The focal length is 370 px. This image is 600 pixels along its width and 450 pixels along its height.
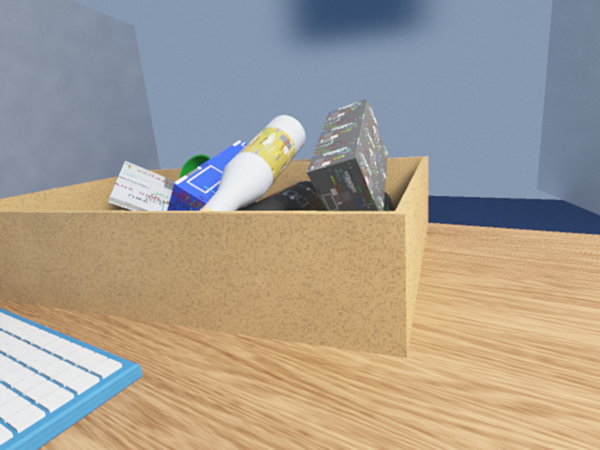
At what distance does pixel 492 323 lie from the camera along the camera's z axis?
0.333 meters

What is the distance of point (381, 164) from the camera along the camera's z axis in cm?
51.2

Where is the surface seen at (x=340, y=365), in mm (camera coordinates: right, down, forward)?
(33, 113, 295)

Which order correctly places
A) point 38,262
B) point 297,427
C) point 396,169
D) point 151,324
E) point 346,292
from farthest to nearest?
point 396,169 → point 38,262 → point 151,324 → point 346,292 → point 297,427

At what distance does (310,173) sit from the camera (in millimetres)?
430

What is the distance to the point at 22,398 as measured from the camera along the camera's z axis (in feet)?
0.860

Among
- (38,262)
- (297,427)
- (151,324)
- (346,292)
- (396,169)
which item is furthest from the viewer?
(396,169)

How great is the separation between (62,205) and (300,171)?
42.5 centimetres

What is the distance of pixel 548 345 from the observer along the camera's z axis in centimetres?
29.7

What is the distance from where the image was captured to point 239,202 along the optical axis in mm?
432

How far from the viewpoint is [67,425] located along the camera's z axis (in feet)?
0.824

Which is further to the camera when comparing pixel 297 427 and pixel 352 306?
pixel 352 306

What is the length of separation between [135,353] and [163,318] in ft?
0.174

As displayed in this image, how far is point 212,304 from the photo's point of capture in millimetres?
355

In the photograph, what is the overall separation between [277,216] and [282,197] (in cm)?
24.0

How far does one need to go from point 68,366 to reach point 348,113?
425 millimetres

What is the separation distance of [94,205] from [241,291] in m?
0.502

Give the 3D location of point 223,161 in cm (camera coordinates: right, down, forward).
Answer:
(-11.1, -9.2, 53.4)

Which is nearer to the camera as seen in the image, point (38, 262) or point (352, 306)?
point (352, 306)

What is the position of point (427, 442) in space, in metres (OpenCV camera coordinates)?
(0.076, 0.129, 0.219)

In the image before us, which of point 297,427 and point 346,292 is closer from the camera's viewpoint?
point 297,427

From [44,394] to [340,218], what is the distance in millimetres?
251

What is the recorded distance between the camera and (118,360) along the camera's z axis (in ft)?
0.995
